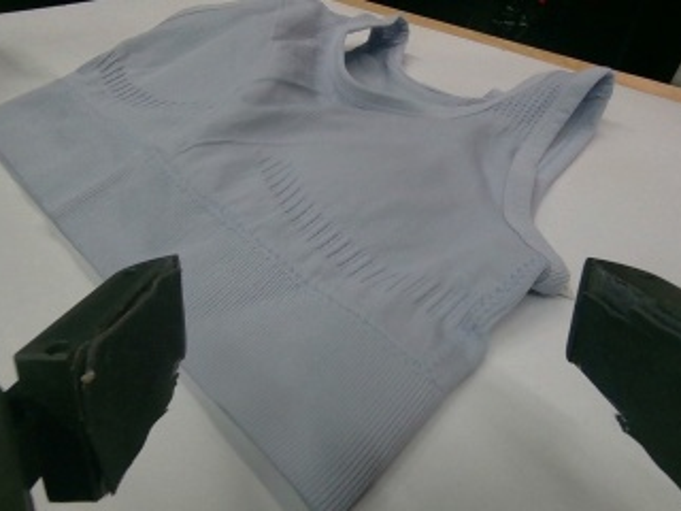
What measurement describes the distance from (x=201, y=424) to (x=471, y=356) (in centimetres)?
9.8

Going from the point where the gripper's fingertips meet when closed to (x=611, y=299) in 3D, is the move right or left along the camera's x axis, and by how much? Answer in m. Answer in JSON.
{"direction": "right", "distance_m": 0.042}

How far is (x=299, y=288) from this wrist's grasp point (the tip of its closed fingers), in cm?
7.6

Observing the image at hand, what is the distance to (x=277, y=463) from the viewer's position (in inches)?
5.51

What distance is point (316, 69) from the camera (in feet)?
1.007

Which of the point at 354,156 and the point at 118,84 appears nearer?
the point at 354,156

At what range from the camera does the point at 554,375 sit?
0.566 feet

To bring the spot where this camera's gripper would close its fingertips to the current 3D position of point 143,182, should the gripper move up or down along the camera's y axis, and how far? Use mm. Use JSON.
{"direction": "up", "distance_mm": 45}

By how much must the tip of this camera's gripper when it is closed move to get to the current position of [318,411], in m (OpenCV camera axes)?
(-0.013, 0.043, 0.039)

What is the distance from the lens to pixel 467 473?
143mm

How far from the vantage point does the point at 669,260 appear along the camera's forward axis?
0.225 meters

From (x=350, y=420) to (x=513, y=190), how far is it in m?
0.154

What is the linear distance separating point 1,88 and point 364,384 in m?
0.357

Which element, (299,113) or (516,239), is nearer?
(516,239)

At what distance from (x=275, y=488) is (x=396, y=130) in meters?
0.200

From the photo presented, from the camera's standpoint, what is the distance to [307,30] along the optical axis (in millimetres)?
325

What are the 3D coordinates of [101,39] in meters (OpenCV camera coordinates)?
(-0.223, -0.201, 0.421)

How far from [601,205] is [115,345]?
0.262 m

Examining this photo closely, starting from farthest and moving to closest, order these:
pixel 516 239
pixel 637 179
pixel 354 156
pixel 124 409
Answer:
pixel 637 179 → pixel 354 156 → pixel 516 239 → pixel 124 409

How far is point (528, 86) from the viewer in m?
0.305

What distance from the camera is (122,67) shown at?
11.46 inches

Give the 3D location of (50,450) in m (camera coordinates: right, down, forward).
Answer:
(-0.040, 0.027, 0.062)

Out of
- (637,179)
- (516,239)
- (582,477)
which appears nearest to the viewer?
(582,477)

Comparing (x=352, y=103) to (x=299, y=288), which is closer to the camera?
(x=299, y=288)

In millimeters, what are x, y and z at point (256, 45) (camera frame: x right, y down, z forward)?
(-54, -134, 292)

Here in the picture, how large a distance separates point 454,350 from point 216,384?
8.6 cm

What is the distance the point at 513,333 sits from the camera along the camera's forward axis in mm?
185
